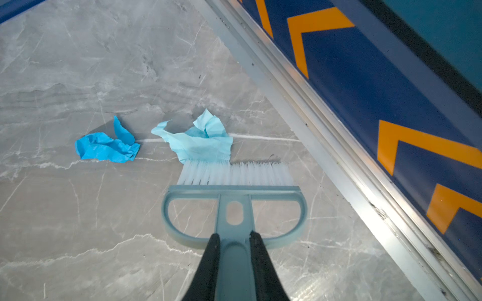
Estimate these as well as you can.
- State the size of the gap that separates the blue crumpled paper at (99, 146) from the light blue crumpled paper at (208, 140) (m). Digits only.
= 0.016
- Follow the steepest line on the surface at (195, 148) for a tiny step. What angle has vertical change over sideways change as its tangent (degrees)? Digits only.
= 17
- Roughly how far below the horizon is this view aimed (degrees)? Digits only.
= 79
